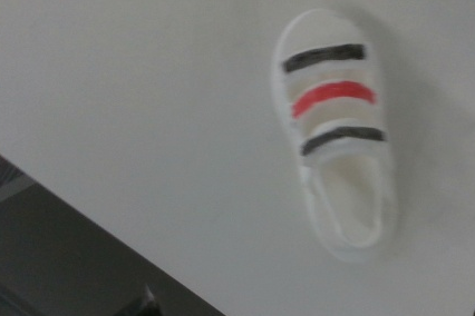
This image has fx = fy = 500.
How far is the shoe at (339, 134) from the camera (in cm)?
25.0
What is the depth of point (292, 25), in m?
0.27
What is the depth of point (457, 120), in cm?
27.7
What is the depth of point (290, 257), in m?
0.29
